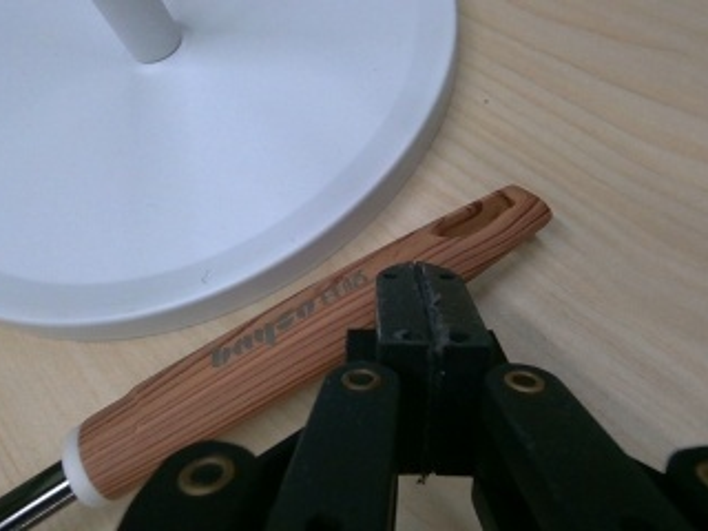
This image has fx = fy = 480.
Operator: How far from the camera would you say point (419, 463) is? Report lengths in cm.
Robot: 7.7 cm
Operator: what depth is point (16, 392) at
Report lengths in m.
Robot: 0.134 m
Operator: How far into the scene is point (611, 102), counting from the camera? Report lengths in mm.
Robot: 142 mm
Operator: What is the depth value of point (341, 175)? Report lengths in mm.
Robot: 134 mm
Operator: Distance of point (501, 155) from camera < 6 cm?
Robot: nope
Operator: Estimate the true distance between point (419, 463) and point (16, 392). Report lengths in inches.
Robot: 4.7 in
